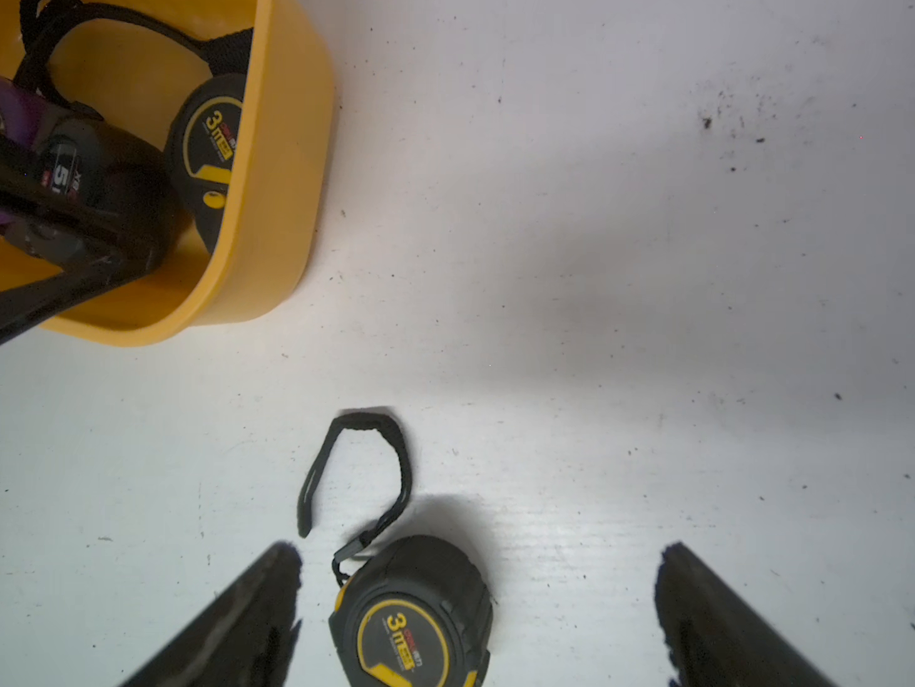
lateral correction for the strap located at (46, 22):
left by 24 cm
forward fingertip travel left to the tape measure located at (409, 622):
3 cm
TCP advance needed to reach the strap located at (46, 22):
22 cm
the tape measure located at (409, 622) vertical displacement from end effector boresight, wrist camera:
down by 8 cm
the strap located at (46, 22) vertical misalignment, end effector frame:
up by 13 cm
